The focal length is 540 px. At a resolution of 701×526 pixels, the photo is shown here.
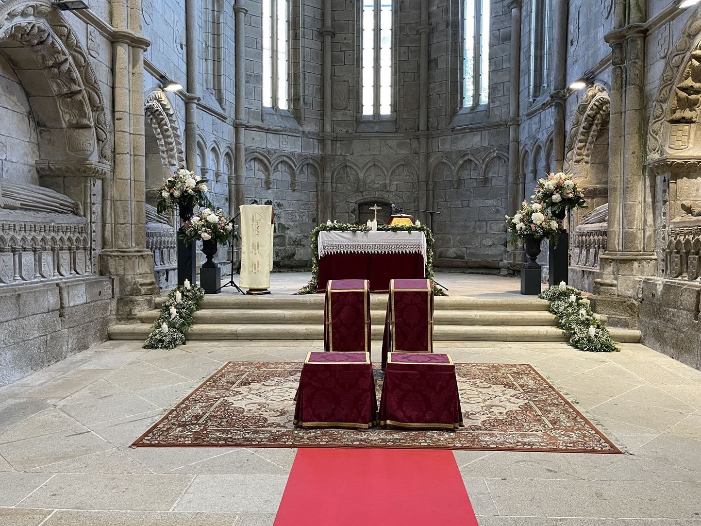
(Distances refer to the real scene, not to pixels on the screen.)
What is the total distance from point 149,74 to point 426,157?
27.1 feet

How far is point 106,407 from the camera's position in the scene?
4.49 m

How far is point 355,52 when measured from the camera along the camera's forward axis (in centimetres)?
1546

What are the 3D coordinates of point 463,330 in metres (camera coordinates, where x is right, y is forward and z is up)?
(1.52, 7.27, -0.90)

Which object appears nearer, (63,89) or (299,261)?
(63,89)

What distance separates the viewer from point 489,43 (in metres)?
13.9

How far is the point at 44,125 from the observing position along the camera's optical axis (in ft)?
22.9

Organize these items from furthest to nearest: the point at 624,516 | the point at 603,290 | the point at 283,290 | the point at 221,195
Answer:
1. the point at 221,195
2. the point at 283,290
3. the point at 603,290
4. the point at 624,516

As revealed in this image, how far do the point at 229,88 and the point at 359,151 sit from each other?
3991 millimetres

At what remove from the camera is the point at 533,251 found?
9056 mm

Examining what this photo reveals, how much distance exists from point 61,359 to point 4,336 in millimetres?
1052

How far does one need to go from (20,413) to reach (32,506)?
1787 millimetres

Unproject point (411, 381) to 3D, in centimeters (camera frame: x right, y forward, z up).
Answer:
(44, 388, -84)

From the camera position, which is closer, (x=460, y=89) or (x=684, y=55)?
(x=684, y=55)

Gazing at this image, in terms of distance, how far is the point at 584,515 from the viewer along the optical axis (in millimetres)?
2755

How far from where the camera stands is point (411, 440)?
3.74m

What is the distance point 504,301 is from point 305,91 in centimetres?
975

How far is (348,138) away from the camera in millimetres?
15458

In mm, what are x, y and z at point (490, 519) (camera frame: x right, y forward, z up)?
(695, 2707, -1272)

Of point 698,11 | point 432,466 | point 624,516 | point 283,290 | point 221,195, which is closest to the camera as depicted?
point 624,516

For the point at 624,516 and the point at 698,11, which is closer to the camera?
the point at 624,516

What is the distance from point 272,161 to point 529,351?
9.73 m

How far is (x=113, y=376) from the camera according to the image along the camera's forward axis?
5471 millimetres
